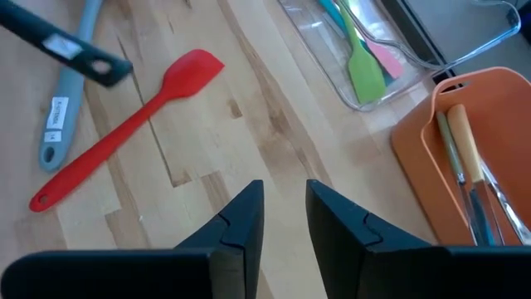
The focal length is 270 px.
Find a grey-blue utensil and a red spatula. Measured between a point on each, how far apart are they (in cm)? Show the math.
Grey-blue utensil: pixel (61, 108), depth ≈ 22.2 cm
Red spatula: pixel (124, 124), depth ≈ 24.2 cm
Offset across the image ≈ 4.5 cm
Depth offset = 24.2 - 22.2 = 2.0 cm
Total distance = √(offset across the image² + depth offset²) = √(4.5² + 2.0²) = 4.9 cm
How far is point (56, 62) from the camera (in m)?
0.25
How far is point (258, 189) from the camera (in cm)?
9.4
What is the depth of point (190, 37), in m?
0.29
